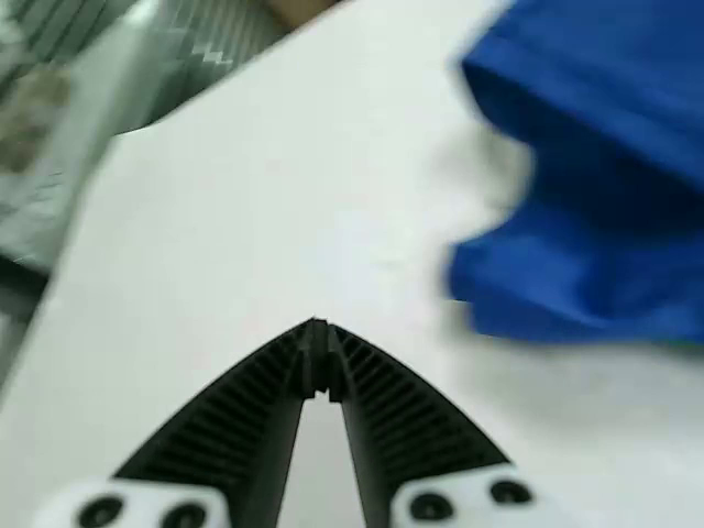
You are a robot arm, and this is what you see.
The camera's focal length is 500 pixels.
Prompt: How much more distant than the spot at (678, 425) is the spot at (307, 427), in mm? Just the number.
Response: 75

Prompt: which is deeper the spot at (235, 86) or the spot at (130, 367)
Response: spot at (235, 86)

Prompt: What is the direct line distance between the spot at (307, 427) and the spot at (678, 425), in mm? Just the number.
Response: 142

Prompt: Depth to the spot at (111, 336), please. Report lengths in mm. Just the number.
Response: 363

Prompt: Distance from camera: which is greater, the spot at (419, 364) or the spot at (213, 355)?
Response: spot at (213, 355)

